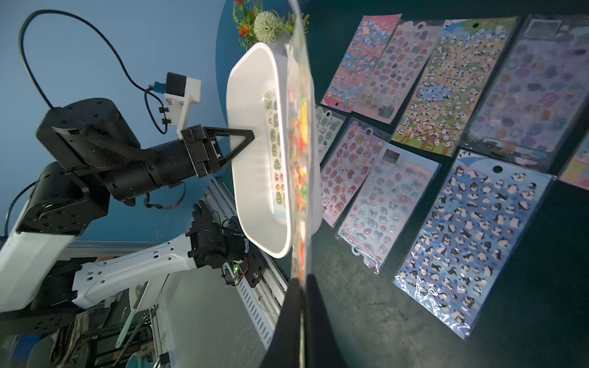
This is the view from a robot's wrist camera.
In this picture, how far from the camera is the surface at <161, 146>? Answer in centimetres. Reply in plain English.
Looking through the camera, the surface at <161, 146> is about 30.0 cm away.

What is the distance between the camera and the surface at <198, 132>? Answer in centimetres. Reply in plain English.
The photo places the surface at <198, 132> at a depth of 29.5 cm.

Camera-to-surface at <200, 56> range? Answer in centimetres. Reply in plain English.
Looking through the camera, the surface at <200, 56> is about 60.0 cm away.

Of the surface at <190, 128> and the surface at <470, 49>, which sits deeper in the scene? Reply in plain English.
As for the surface at <190, 128> and the surface at <470, 49>, the farther away is the surface at <470, 49>.

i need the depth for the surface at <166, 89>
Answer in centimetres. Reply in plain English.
The z-distance from the camera to the surface at <166, 89> is 29.3 cm.

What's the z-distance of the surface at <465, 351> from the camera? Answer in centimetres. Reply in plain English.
Seen from the camera, the surface at <465, 351> lies at a depth of 26.3 cm.

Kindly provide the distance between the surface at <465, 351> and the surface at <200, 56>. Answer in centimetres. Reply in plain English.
The Euclidean distance from the surface at <465, 351> to the surface at <200, 56> measures 79.9 cm.

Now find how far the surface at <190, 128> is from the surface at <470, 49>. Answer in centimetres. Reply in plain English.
The 3D distance between the surface at <470, 49> and the surface at <190, 128> comes to 46.0 cm.

